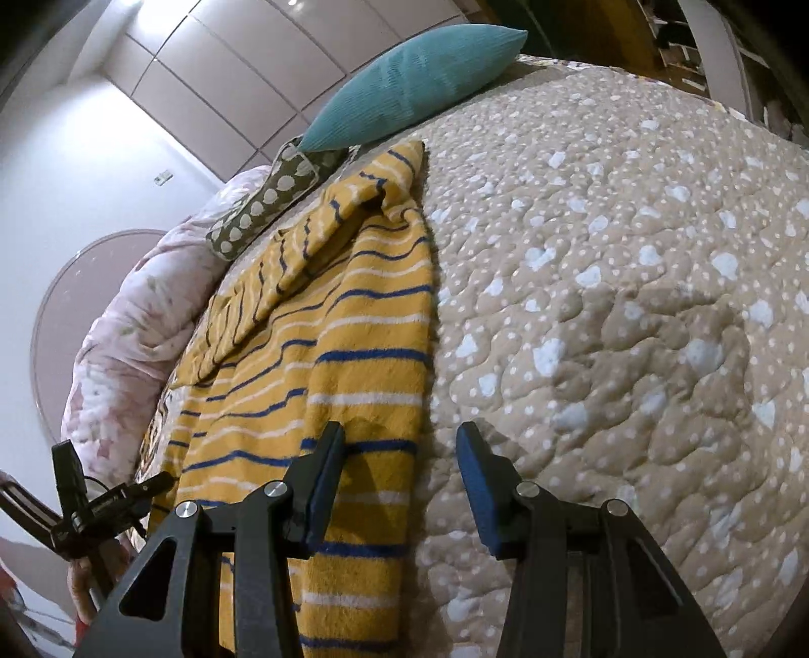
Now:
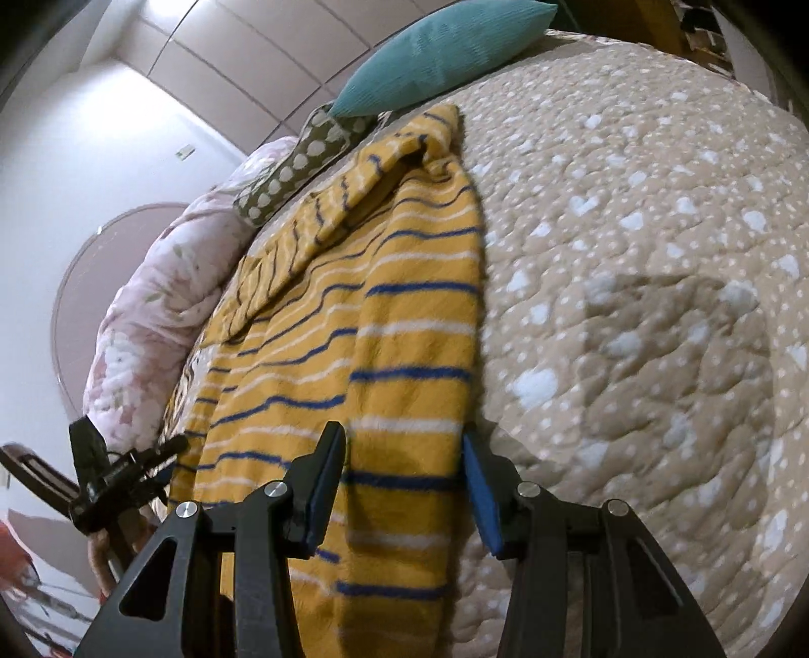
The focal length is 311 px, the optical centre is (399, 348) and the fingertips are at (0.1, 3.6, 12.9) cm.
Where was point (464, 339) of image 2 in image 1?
[411, 409]
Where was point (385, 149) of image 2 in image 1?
[345, 193]
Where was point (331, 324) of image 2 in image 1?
[289, 382]
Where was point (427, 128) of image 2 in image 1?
[388, 169]
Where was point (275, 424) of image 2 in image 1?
[240, 478]
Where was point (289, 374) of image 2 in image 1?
[252, 428]
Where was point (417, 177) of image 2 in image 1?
[376, 225]
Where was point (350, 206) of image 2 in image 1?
[309, 254]
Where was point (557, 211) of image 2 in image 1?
[511, 266]
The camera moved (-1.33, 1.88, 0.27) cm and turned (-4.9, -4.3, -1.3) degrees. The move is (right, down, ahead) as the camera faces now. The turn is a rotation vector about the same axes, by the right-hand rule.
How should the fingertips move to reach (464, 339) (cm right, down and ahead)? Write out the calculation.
Same point in image 1: (411, 409)
Lens distortion: small
Without the rotation = (411, 409) rotated by (4.9, 4.3, 1.3) degrees = (433, 383)
Parallax in y = 383 - 339 = 44 px
Pixels from centre = 383 - 348 = 35 px
Depth = (focal length * move down - pixels from centre * move ahead) / parallax = (311 * 1.88 - 35 * 0.27) / 44 = (584.68 - 9.45) / 44 = 575.23 / 44 = 13.1 cm
Right of the camera = (x - centre x) * depth / focal length = (464 - 399) * 13.1 / 311 = 2.7 cm
Down from the camera = (y - centre y) * depth / focal length = (339 - 348) * 13.1 / 311 = -0.4 cm
From the fingertips = (right, down, depth) - fingertips = (2.7, -0.4, 13.1) - (0.1, 3.6, 12.9) = (2.6, -4.0, 0.2) cm
Between the fingers? no
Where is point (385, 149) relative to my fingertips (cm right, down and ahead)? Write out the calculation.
Same point in image 1: (345, 193)
Lens distortion: too large to triangulate
Depth by eye: about 23.0 cm
Right of the camera: about -1.2 cm
Down from the camera: about -17.4 cm
From the fingertips = (right, down, depth) - fingertips = (-1.2, -17.4, 23.0) - (0.1, 3.6, 12.9) = (-1.3, -21.0, 10.1) cm
Between the fingers? no
